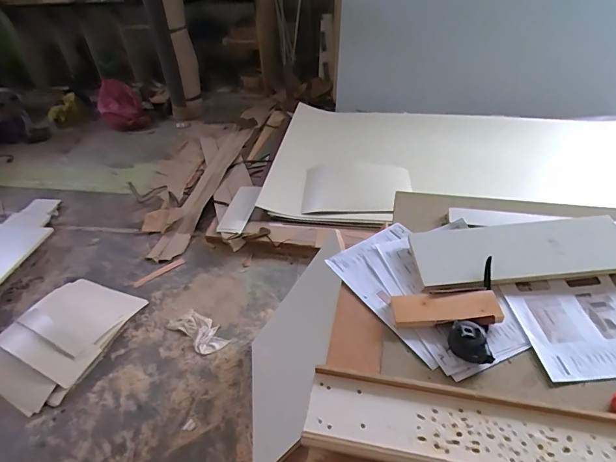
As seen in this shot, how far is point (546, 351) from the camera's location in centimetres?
64.9

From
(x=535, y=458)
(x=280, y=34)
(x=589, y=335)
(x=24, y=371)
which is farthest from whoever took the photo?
(x=280, y=34)

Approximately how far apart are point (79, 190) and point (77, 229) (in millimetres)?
471

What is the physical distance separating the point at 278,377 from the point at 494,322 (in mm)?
1031

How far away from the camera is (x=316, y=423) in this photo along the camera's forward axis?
570mm

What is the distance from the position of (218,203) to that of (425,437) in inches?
70.34

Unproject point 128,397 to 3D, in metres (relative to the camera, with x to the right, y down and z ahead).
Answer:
(-0.658, 0.610, 1.457)

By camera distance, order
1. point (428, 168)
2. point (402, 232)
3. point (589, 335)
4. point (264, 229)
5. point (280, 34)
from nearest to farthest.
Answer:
point (589, 335) → point (402, 232) → point (264, 229) → point (428, 168) → point (280, 34)

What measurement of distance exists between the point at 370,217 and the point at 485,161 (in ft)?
2.609

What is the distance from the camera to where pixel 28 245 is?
6.727ft

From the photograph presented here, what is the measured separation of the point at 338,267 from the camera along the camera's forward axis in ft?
2.665

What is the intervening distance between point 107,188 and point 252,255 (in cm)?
124.7

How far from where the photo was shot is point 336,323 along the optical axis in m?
0.728

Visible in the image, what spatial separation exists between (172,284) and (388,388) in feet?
4.836

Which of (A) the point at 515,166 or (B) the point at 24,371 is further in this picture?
(A) the point at 515,166

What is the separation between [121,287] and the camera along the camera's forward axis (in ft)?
6.057

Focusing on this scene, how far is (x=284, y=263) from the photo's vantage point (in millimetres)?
1890

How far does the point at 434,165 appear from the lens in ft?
7.379

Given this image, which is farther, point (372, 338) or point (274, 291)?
point (274, 291)

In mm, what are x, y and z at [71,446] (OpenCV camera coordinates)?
(-789, 721, 1327)

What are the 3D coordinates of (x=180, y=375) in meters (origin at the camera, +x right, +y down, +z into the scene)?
(-0.487, 0.551, 1.519)

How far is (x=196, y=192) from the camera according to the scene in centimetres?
229.4

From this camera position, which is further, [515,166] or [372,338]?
[515,166]
